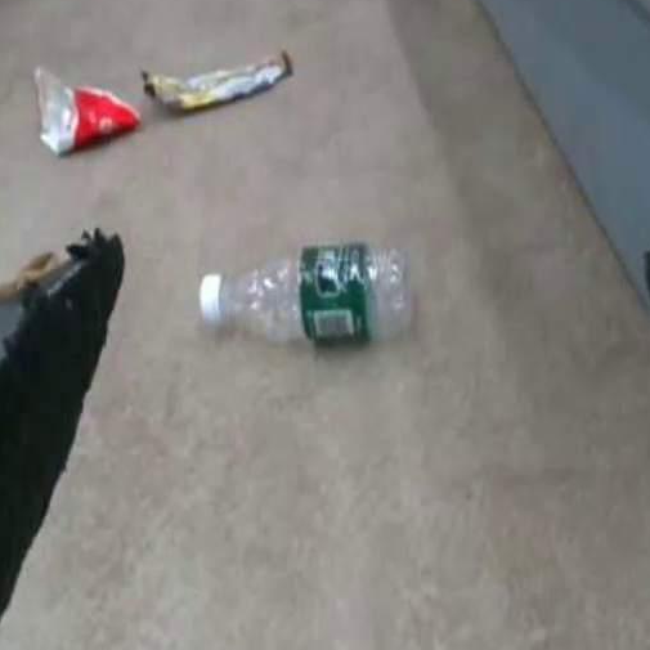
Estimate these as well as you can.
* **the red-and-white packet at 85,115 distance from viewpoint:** 79.7 centimeters
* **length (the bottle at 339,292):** 17.5 centimeters
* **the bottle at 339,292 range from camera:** 49.8 centimeters
